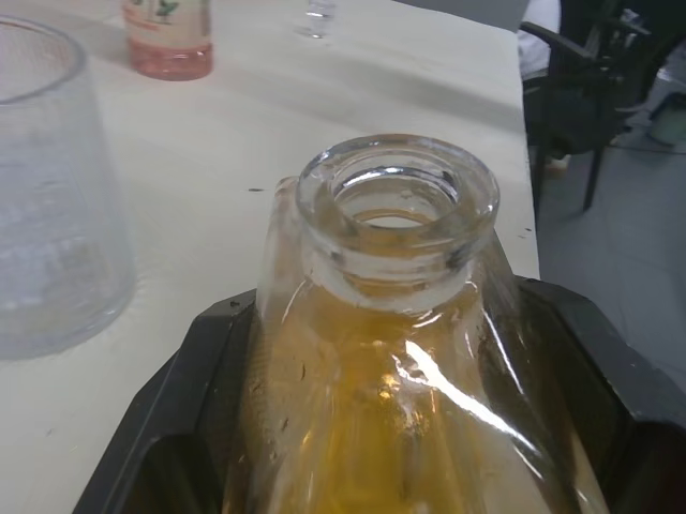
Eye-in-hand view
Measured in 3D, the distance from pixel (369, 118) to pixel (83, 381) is 254 mm.
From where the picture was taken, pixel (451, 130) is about 331 mm away.
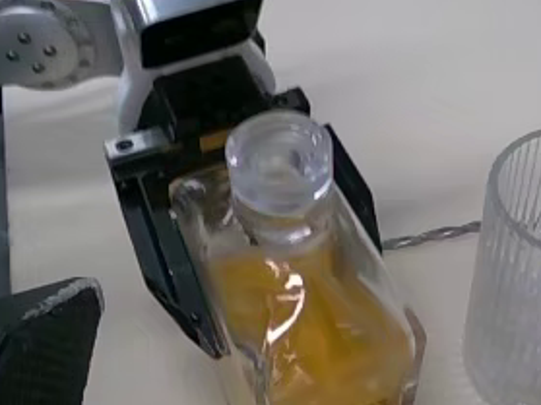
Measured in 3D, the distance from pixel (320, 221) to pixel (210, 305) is 45 mm.
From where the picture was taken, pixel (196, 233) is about 251 mm away.
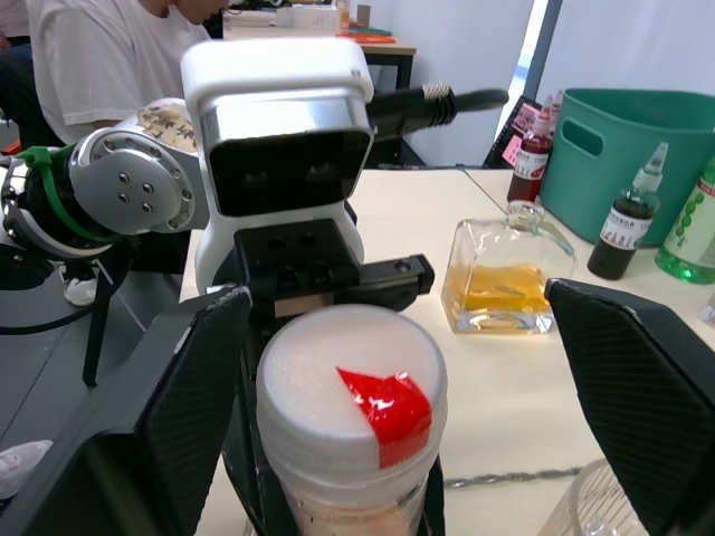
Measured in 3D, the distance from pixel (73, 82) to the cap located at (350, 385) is 972 mm.
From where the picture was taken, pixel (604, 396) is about 80 mm away.
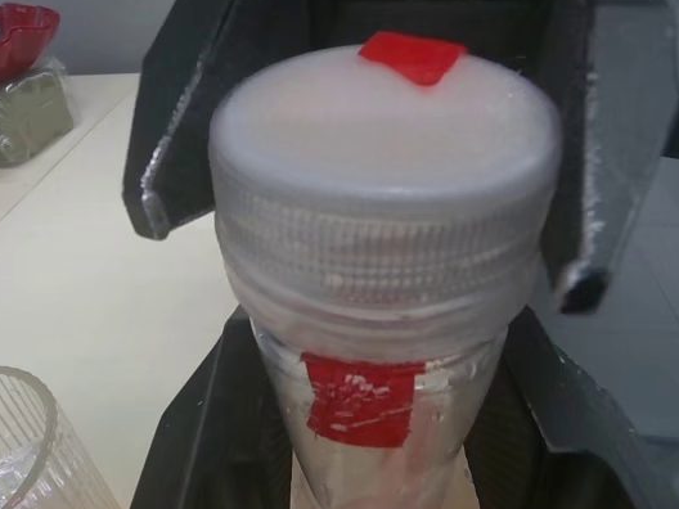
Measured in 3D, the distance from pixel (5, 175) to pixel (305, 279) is 506 mm.
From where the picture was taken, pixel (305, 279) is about 51 mm away.
